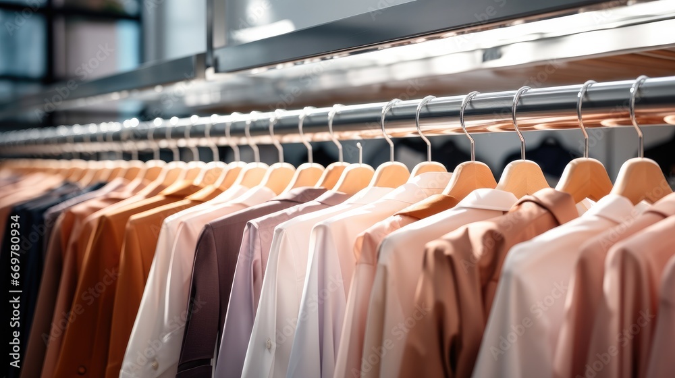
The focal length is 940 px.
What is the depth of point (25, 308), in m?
1.610
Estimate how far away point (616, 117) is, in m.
1.049
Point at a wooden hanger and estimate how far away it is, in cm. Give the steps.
Location: (585, 168)
Endpoints: (584, 83), (585, 198)
Size in the image = sqrt((585 - 584)**2 + (198 - 83)**2) = 115 px
Physical size ~ 14.0 cm
Depth = focal length * physical size / size in the image = 940 * 14.0 / 115 = 114.4 cm
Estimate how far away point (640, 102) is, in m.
1.020
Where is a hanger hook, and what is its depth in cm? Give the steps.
Location: (632, 113)
Endpoints: (636, 79), (639, 156)
Size in the image = sqrt((639 - 636)**2 + (156 - 79)**2) = 77 px
Physical size ~ 8.5 cm
Depth = focal length * physical size / size in the image = 940 * 8.5 / 77 = 103.8 cm
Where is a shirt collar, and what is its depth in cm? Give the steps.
Location: (429, 206)
Endpoints: (395, 214), (456, 199)
Size in the image = sqrt((456 - 395)**2 + (214 - 199)**2) = 63 px
Physical size ~ 7.8 cm
Depth = focal length * physical size / size in the image = 940 * 7.8 / 63 = 116.4 cm
